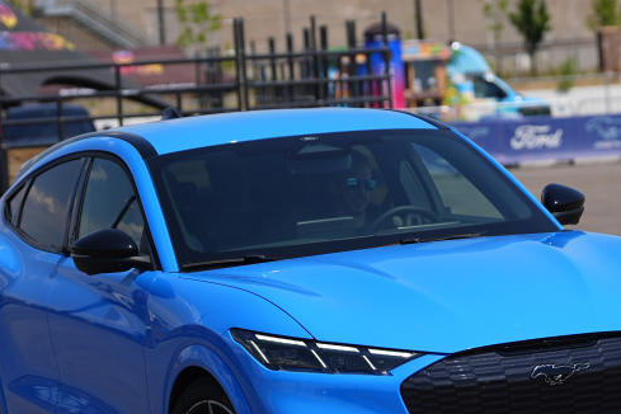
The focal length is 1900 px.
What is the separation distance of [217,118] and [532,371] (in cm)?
248

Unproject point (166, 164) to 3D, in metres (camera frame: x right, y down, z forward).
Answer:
(-0.58, -0.17, 7.62)

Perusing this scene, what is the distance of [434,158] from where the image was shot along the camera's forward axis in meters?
7.96

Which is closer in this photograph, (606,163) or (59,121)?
(59,121)

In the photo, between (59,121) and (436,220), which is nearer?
(436,220)

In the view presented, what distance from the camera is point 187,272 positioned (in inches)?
276

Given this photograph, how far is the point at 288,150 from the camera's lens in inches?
304

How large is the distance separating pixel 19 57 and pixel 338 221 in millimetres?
26532

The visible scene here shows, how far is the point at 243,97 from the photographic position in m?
24.0

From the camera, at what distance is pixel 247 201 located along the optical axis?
7424mm

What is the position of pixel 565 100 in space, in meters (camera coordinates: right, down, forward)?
(8.12, -3.37, 60.52)

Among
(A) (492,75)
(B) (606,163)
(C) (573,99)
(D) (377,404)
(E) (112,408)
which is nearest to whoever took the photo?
(D) (377,404)

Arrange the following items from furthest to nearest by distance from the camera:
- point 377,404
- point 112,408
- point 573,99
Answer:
point 573,99 → point 112,408 → point 377,404

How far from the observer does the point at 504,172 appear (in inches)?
311

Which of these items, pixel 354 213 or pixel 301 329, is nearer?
pixel 301 329

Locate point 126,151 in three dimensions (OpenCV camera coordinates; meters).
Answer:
(-0.76, -0.23, 7.79)

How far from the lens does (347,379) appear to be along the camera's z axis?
19.9ft

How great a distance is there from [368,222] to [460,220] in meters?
0.39

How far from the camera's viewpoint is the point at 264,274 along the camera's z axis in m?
6.75

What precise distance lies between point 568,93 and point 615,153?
88.7 feet

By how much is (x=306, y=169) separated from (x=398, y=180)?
1.26ft

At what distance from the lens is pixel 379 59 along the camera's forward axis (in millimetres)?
41755

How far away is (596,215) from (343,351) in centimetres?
1967
